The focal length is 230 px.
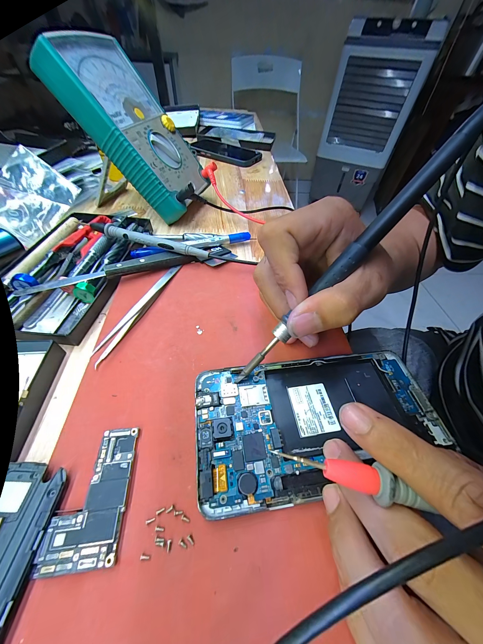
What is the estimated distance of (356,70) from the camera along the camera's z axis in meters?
1.338

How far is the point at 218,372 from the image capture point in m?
0.154

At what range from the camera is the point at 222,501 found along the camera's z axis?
0.362 feet

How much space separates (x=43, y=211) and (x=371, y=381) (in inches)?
14.26

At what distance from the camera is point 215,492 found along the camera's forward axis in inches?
4.44

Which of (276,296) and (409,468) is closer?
(409,468)

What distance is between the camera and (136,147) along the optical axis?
23.6 centimetres

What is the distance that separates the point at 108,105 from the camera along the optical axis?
22.8 cm

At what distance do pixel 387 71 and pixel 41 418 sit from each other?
219.2 centimetres

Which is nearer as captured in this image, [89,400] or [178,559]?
[178,559]

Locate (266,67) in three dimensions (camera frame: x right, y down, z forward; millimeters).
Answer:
(157, -1611, 1430)

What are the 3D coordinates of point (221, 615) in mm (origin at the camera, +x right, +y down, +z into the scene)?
(-8, 119, 91)

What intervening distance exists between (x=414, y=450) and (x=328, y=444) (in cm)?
4.8

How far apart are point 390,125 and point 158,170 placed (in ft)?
6.553

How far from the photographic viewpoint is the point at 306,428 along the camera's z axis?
0.136m

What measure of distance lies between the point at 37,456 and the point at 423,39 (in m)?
2.155

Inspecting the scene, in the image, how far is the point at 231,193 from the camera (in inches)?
14.26

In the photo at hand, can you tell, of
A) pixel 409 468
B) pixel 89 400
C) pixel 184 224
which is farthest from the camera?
pixel 184 224

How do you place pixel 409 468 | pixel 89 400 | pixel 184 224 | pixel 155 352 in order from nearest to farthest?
1. pixel 409 468
2. pixel 89 400
3. pixel 155 352
4. pixel 184 224

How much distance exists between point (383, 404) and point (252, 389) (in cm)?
8.6

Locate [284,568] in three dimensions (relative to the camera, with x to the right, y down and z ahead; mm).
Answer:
(19, 110, 101)

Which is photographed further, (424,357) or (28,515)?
(424,357)

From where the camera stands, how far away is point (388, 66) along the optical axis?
4.289 feet
